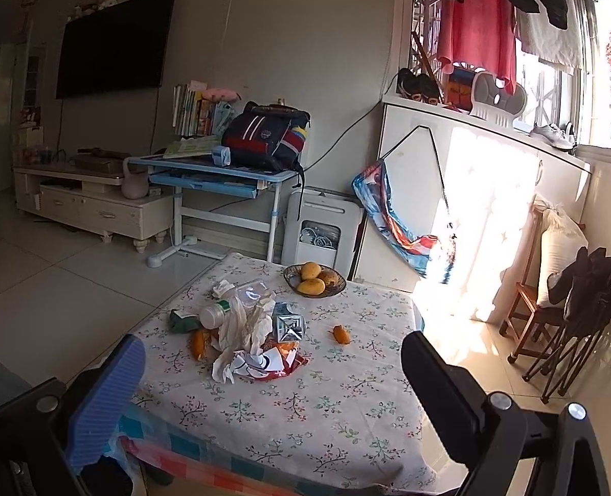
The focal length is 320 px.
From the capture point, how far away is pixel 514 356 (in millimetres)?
1162

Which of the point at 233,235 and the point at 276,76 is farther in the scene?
the point at 233,235

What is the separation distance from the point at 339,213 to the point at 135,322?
1026 millimetres

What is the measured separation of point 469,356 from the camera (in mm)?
1230

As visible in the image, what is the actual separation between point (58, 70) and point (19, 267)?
1.819 metres

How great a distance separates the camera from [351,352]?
0.541m

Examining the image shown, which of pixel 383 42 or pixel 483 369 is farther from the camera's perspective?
pixel 383 42

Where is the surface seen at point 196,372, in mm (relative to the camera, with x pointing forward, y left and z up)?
(430, 162, -189)

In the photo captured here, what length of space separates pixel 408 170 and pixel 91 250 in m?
1.777

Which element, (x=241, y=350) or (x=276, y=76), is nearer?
(x=241, y=350)

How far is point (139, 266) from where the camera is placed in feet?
4.988

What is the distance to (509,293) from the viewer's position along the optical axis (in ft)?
4.599

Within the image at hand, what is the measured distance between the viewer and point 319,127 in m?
1.576

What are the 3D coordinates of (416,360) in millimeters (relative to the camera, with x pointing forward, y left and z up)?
(98, -39, -38)

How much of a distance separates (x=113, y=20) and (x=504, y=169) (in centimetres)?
256.7

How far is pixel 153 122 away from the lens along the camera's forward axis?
1.741 metres

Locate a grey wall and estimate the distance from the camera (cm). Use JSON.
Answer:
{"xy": [298, 9], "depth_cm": 134.9}

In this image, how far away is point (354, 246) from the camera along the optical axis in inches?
59.64
